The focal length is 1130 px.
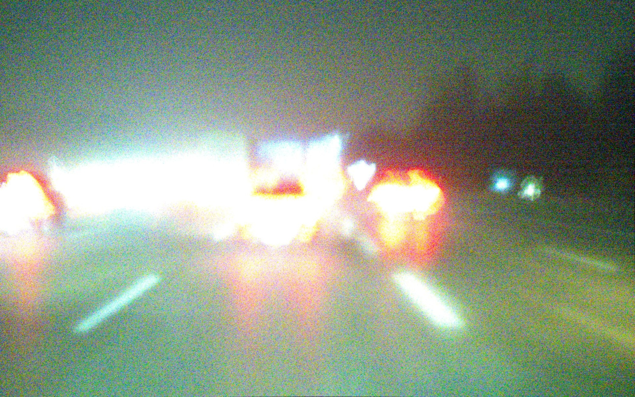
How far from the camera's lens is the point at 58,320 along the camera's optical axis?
1215 cm

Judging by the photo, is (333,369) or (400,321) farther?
(400,321)

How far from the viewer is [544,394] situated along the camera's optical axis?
7.97 m

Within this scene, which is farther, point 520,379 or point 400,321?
point 400,321

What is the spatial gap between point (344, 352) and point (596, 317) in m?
3.68

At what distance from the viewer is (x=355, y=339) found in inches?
421

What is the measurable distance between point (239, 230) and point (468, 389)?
44.5 feet

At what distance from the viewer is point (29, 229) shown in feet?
92.0

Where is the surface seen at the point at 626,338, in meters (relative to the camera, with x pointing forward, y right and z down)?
(10.97, 3.01, 1.38)

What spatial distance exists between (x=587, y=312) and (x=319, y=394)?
597cm

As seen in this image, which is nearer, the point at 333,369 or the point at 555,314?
the point at 333,369

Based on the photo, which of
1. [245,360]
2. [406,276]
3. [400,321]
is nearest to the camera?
[245,360]

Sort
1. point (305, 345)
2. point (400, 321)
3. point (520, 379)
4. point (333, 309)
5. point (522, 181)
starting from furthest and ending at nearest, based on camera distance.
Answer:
point (522, 181) > point (333, 309) > point (400, 321) > point (305, 345) > point (520, 379)

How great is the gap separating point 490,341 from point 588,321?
91.1 inches

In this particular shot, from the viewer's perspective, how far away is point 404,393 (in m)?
7.99

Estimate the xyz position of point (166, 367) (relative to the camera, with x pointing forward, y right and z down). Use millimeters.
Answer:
(9042, -1190, 1370)

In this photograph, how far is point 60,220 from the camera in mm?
28231

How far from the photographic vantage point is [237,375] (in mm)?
8683

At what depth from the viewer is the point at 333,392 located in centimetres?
802

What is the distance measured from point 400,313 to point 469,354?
277 centimetres

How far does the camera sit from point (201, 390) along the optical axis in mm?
8162

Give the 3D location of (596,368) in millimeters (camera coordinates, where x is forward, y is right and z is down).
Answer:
(9101, 2254, 1387)

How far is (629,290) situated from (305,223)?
7.53 metres
